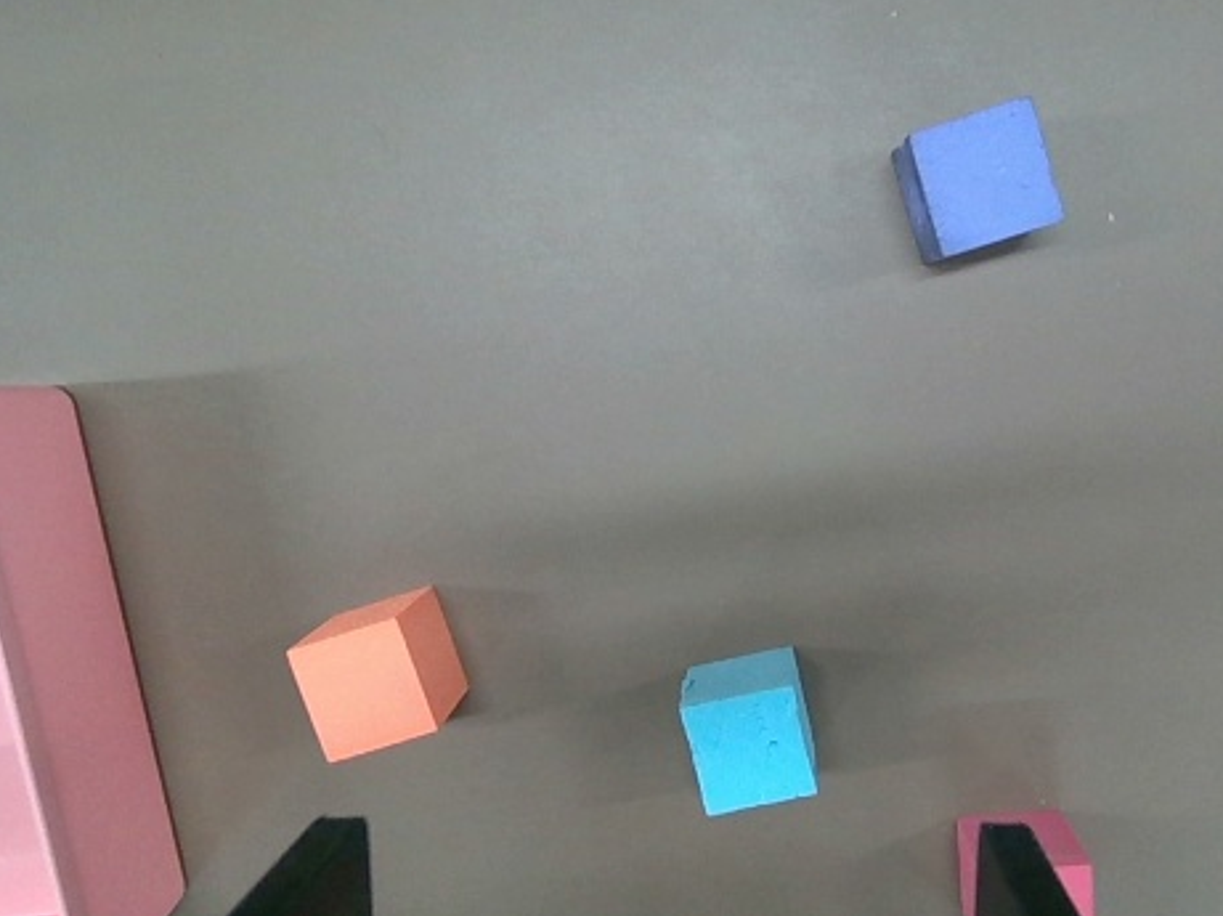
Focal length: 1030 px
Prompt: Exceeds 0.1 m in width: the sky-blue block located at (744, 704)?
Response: No.

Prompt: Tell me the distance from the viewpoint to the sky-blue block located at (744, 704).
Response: 0.503 m from the camera.

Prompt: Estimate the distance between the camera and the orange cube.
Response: About 0.507 m.

